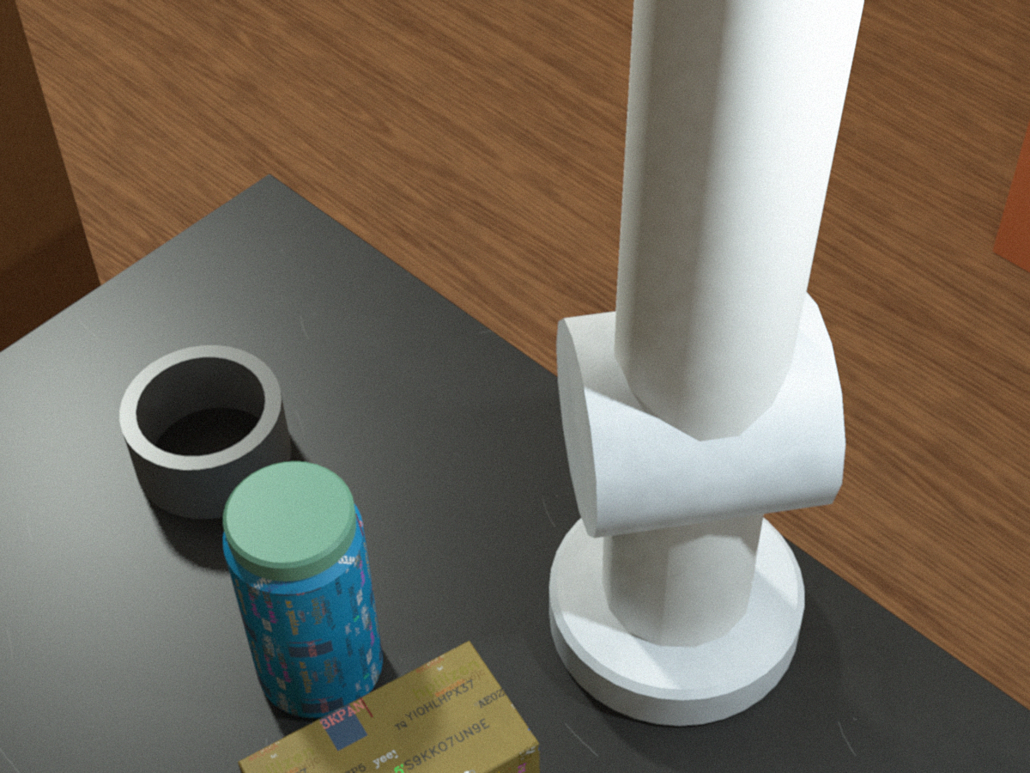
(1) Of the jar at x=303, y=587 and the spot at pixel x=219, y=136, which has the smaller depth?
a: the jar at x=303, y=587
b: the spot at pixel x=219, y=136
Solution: a
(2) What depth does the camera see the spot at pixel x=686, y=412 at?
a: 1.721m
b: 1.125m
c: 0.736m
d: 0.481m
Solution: c
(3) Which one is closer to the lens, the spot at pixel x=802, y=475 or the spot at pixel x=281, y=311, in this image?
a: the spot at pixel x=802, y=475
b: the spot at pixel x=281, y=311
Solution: a
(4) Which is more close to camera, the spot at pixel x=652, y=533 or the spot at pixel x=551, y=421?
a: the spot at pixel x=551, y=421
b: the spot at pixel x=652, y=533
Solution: b
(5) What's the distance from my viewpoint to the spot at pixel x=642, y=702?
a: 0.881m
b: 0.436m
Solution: a
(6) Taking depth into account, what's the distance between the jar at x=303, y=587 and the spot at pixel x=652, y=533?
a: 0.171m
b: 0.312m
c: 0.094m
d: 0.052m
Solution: a
